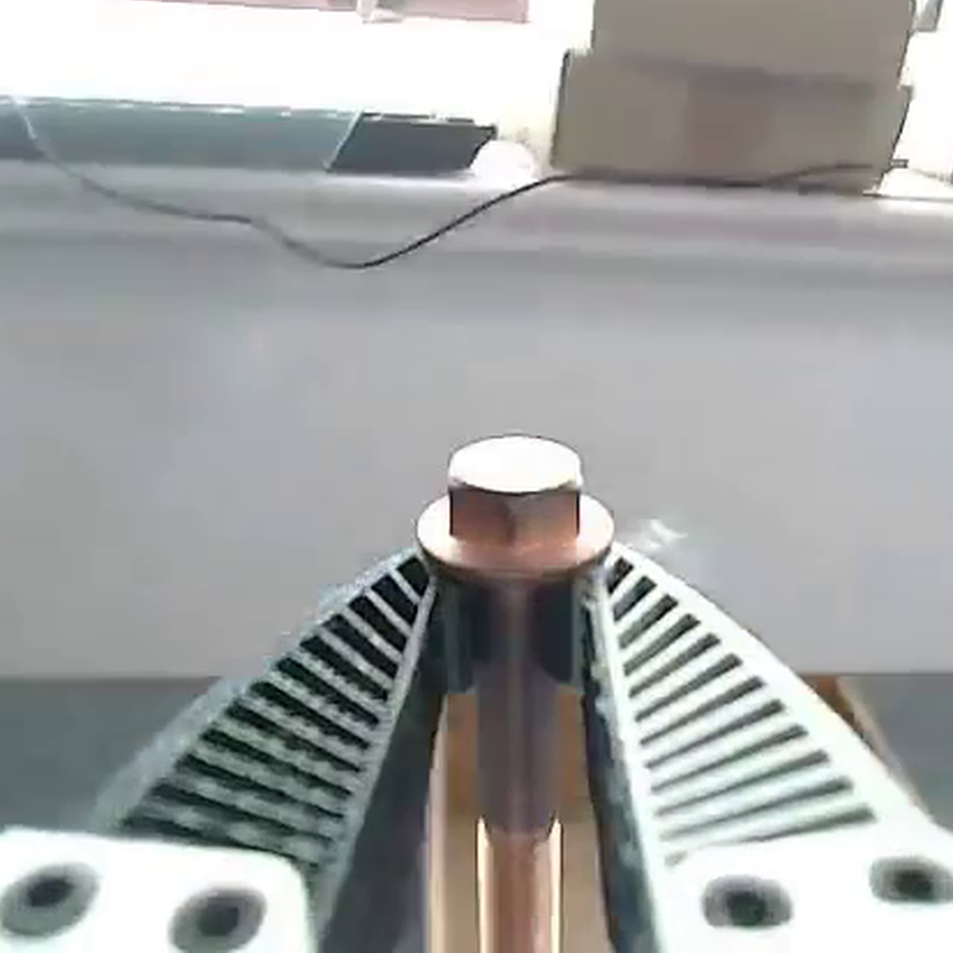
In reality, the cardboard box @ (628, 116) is 4.3 cm wide.
